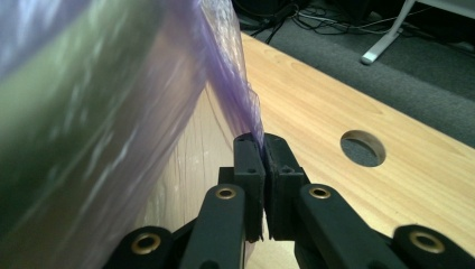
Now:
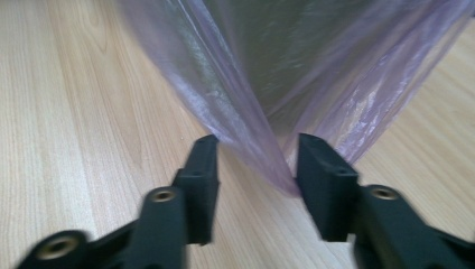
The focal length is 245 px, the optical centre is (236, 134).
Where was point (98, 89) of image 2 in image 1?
out of view
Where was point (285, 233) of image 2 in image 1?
out of view
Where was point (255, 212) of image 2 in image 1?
out of view
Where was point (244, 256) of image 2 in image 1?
out of view
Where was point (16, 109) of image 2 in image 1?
out of view
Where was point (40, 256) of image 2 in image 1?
on the gripper
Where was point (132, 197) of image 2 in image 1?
out of view
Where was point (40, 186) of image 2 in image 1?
out of view
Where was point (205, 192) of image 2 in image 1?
on the gripper
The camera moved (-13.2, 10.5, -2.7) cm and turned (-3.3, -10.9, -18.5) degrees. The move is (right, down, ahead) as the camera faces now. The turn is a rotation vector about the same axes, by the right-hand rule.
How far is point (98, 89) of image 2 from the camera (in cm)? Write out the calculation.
Same point in image 1: out of view, so can't triangulate
Estimated depth ≈ 22.7 cm
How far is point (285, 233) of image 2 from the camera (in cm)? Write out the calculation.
Same point in image 1: out of view, so can't triangulate
Estimated depth ≈ 16.9 cm
